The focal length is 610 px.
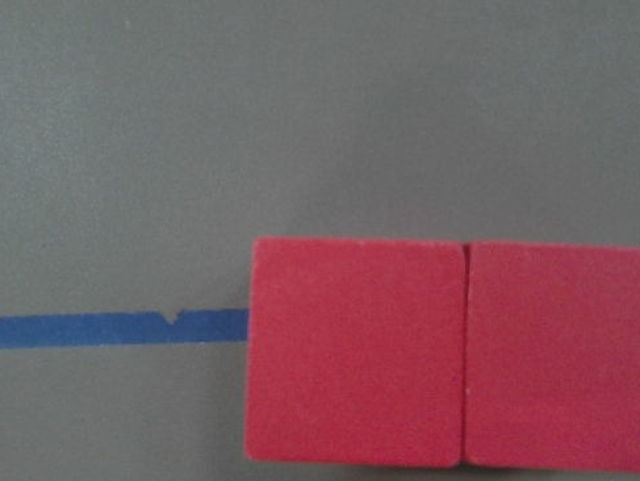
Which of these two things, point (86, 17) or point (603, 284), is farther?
point (86, 17)

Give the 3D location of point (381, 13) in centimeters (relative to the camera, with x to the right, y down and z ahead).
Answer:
(1.9, -7.1, 19.4)

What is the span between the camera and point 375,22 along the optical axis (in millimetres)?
194

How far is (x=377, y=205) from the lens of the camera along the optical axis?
0.624 feet

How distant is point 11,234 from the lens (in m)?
0.193

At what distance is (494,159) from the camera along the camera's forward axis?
0.622 feet

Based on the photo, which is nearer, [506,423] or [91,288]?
[506,423]

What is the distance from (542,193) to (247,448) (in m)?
0.117

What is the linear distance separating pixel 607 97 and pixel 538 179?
3.4cm

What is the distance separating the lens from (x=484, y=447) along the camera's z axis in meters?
0.136

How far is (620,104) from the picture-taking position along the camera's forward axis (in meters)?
0.190

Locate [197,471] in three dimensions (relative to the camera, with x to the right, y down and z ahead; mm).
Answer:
(-38, 71, 187)

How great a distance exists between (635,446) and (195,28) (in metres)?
0.169

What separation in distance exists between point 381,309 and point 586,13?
123mm

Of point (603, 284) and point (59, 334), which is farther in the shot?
point (59, 334)

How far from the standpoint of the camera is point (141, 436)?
0.188 metres

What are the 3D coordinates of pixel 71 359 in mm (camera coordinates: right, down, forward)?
(-77, 37, 190)

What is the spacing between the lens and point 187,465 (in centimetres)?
18.7

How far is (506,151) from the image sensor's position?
0.623 ft

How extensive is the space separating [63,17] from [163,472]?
146mm
